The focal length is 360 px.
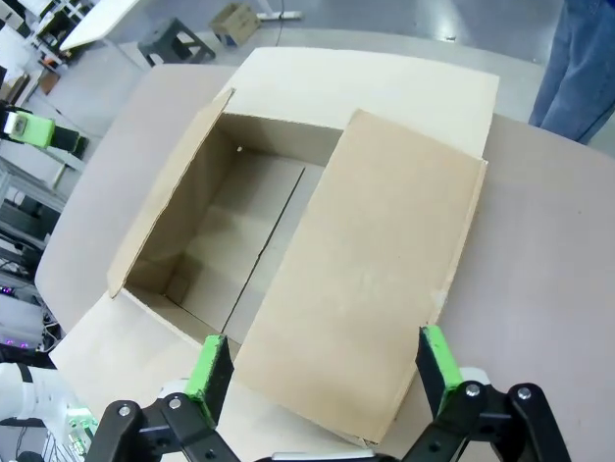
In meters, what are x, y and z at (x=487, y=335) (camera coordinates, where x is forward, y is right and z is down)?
(0.298, 0.171, 0.098)

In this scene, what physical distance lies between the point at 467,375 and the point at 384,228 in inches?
5.59

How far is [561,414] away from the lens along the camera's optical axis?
23.6cm

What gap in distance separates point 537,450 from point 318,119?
13.98 inches

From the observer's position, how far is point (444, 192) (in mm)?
239

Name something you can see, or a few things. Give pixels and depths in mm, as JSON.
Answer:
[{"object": "box", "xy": [376, 289], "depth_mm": 224}]

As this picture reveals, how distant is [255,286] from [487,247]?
10.39 inches

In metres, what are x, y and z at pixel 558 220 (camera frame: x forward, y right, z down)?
(0.301, 0.255, -0.013)

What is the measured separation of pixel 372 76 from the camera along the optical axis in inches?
14.58

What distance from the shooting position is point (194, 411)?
0.291 feet

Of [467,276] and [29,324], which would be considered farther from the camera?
[29,324]

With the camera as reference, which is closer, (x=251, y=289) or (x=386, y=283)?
(x=386, y=283)

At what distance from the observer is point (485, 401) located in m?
0.086

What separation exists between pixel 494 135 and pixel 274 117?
0.837ft

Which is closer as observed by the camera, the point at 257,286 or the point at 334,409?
the point at 334,409

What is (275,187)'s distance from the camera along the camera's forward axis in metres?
0.454

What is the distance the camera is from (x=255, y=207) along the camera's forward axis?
45.4 centimetres

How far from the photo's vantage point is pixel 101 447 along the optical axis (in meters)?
0.069
